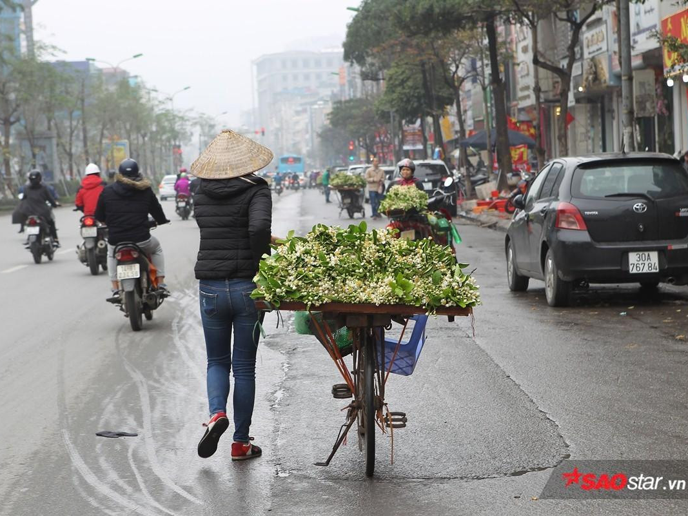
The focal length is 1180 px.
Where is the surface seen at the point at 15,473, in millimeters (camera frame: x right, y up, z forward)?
(-1726, -1131, 6213)

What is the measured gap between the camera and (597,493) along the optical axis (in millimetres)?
5406

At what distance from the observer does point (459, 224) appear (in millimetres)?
30818

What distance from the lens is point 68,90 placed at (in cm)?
7475

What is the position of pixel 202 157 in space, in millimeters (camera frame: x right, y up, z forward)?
(-759, 542, 6346)

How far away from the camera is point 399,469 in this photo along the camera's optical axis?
6.00 meters

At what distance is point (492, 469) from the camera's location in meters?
5.90

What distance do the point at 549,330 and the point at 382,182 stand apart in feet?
73.9

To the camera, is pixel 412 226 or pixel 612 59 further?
pixel 612 59

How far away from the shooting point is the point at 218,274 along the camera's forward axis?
20.6 ft

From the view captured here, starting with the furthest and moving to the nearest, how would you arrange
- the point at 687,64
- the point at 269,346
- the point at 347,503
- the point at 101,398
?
the point at 687,64
the point at 269,346
the point at 101,398
the point at 347,503

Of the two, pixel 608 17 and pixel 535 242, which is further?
pixel 608 17

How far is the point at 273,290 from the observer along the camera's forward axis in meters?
5.75

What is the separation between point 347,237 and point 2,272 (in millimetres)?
15171

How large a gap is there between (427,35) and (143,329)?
25.6m

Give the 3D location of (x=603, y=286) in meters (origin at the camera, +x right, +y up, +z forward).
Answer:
(3.14, -0.34, 14.26)

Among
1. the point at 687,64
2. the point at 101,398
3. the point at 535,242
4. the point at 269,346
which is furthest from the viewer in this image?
the point at 687,64

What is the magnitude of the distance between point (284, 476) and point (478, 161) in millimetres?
56807

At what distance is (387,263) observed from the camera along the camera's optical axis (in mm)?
5859

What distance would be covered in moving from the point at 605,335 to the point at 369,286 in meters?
5.17

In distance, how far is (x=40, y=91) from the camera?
6681 centimetres

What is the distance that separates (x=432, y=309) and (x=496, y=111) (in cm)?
3229
